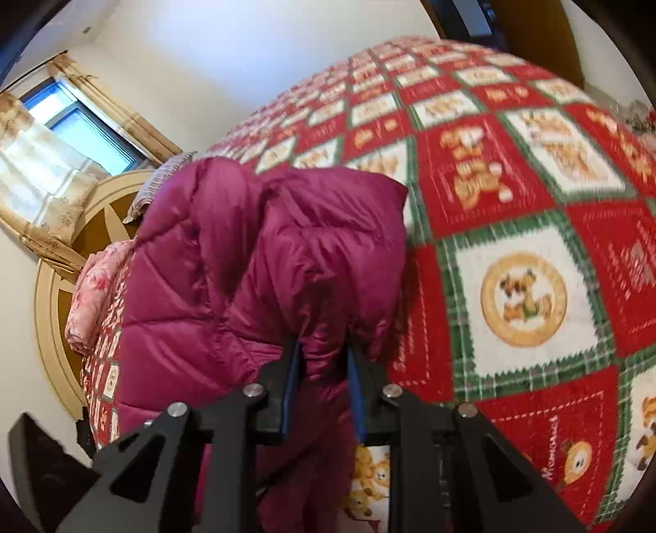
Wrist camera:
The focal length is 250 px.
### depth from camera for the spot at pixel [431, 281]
roughly 13.8 cm

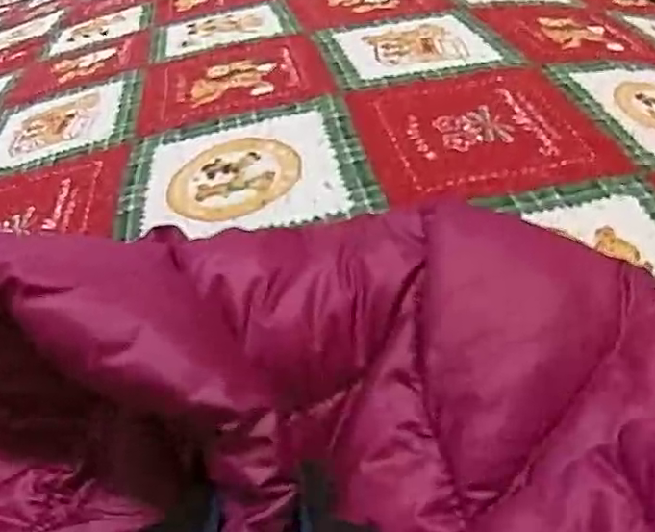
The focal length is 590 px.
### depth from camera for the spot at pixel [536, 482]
roughly 9.1 cm

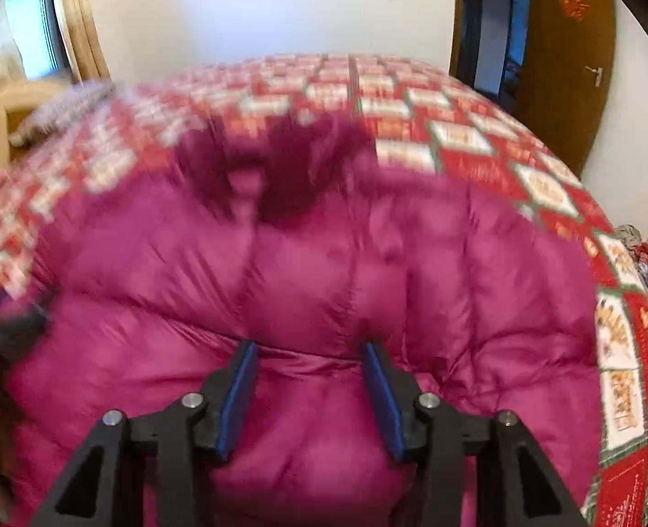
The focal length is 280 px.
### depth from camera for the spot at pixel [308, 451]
roughly 8.7 cm

